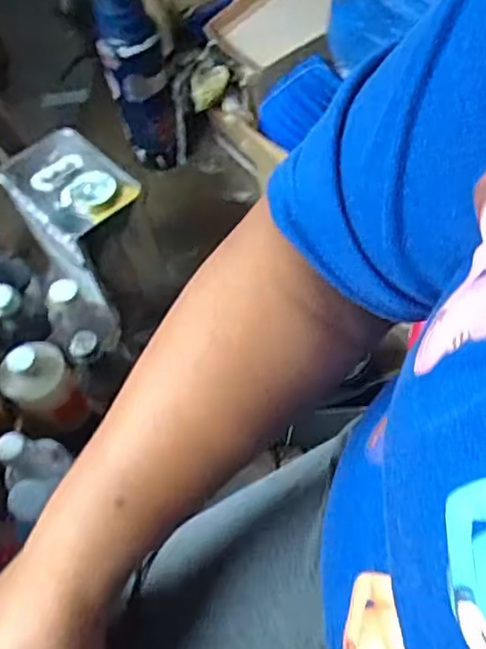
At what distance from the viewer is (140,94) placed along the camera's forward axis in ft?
3.28

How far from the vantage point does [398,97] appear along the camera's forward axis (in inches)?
8.40

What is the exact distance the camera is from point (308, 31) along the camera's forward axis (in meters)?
1.24

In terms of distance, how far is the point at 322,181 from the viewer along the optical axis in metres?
0.26

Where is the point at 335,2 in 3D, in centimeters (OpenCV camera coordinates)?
(12.3, -39.1, 77.4)

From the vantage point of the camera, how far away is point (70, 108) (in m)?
1.19

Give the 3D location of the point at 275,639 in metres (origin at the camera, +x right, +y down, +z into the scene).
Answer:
(0.020, 0.168, 0.322)

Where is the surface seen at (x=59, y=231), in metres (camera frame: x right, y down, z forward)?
(-0.205, -0.106, 0.792)

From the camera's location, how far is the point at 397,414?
20.2cm

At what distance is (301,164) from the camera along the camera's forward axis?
272mm

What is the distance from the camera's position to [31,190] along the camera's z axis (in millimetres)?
812

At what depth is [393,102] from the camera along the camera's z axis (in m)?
0.21
